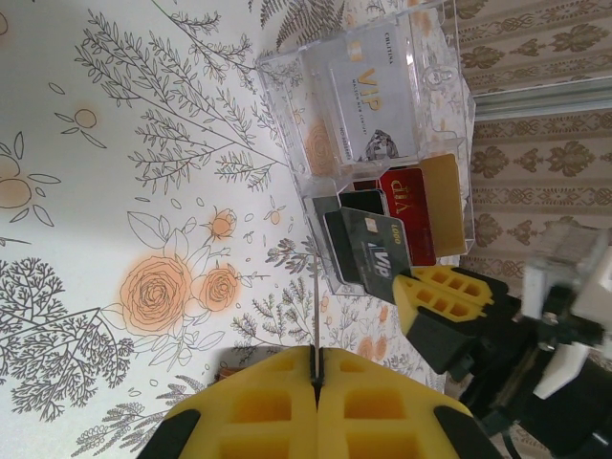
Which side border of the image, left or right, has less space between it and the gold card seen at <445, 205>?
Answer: Right.
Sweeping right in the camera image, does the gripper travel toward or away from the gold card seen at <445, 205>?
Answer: Toward.
